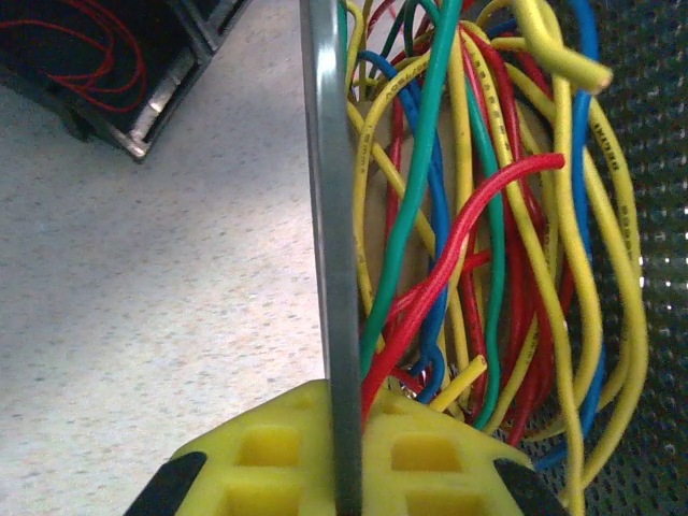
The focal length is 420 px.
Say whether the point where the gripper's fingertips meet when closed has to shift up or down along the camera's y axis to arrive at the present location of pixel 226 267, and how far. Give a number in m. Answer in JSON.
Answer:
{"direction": "up", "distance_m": 0.026}

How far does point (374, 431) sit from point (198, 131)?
0.373 metres

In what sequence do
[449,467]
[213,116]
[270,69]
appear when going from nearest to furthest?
[449,467] < [213,116] < [270,69]

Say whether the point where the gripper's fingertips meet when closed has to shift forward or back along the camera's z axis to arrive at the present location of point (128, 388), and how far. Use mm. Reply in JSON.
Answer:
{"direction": "forward", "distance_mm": 240}

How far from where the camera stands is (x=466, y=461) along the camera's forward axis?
6.3cm

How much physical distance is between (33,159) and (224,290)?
0.184m

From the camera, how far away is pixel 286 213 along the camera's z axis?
0.401 meters

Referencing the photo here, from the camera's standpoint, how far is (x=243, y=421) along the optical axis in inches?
2.87

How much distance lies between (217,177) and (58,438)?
24.2 cm

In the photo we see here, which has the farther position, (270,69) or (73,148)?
(270,69)

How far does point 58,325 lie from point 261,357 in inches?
6.36

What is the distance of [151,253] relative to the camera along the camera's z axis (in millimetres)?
354

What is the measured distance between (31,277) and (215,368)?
15.8 cm

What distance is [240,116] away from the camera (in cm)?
40.0

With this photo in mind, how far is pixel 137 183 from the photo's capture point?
359 mm

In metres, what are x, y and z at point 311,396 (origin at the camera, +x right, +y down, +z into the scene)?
(-0.007, 0.028, 0.084)

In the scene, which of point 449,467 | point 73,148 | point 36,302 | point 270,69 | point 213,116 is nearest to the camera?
point 449,467

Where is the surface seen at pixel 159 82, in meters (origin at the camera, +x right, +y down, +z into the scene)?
(-0.150, -0.143, 0.339)

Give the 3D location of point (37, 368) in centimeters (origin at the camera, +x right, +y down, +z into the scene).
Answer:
(-23.3, 8.4, 31.4)

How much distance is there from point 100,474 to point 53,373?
0.086 metres

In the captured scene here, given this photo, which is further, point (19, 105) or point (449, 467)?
point (19, 105)

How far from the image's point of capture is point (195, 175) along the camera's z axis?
377mm

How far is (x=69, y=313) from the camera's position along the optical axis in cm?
32.7

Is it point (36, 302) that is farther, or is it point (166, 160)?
point (166, 160)

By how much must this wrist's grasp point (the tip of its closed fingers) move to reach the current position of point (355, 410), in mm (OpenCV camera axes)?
(0, -15, -40)

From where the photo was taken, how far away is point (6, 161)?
0.327 meters

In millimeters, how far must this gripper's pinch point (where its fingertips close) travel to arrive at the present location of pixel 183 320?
297
